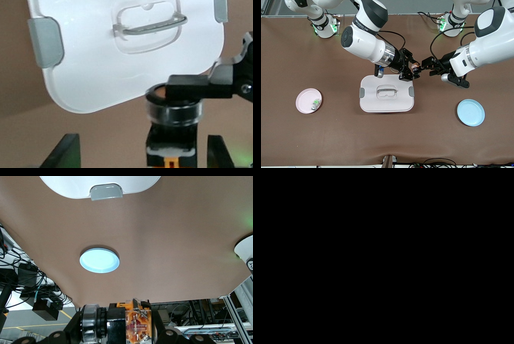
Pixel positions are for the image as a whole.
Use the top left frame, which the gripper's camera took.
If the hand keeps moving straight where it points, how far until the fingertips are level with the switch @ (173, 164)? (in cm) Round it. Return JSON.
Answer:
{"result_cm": 2}
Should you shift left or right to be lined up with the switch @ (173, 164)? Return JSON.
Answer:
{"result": "right"}
